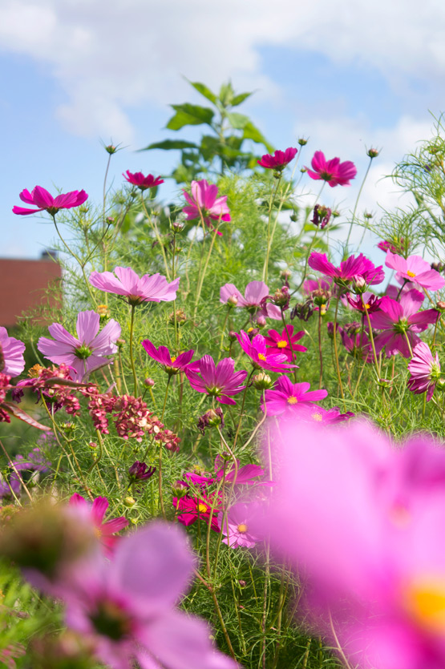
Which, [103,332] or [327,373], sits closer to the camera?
[103,332]

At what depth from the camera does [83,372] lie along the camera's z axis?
2.22 ft

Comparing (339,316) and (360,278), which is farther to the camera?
(339,316)

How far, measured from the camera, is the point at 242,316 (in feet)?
3.82

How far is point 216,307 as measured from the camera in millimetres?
1140

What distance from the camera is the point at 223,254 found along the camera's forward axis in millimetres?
1335

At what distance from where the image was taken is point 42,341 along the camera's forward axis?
0.62 meters

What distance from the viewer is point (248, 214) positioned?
1392mm

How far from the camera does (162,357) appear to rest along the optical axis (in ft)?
1.98

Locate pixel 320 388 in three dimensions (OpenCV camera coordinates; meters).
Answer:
(0.13, 0.07, 0.74)

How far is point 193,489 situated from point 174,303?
1.06 feet

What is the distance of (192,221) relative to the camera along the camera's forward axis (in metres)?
1.62

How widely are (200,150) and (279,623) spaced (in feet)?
8.39

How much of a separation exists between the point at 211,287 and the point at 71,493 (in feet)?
2.27

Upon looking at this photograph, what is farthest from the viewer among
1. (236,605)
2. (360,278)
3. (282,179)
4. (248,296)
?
(282,179)

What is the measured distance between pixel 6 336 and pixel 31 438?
2.49ft

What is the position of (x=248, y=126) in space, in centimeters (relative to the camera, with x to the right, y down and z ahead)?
(16, -124, 323)

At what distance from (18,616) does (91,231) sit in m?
0.96

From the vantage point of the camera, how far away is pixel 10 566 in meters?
0.28

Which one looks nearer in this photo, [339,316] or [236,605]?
[236,605]

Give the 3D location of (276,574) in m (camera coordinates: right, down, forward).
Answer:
(0.07, 0.29, 0.66)

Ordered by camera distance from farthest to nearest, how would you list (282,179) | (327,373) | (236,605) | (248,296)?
(282,179) > (327,373) > (248,296) > (236,605)

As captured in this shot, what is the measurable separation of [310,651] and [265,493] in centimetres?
19
